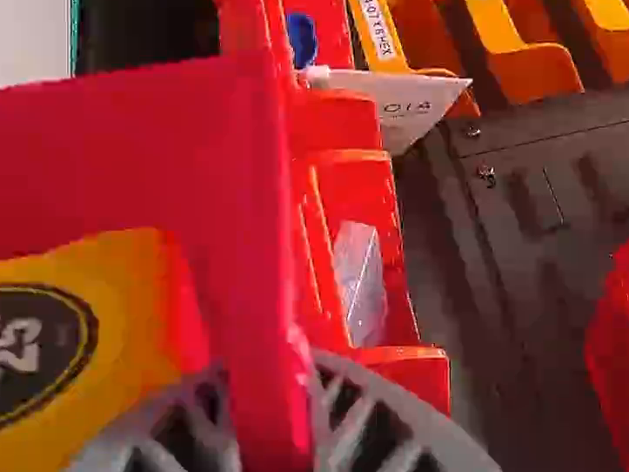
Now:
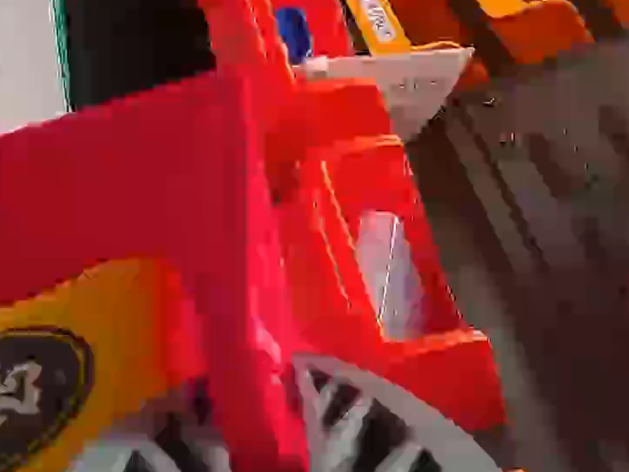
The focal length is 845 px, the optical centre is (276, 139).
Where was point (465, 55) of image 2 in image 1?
[459, 85]
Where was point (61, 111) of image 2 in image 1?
[76, 73]
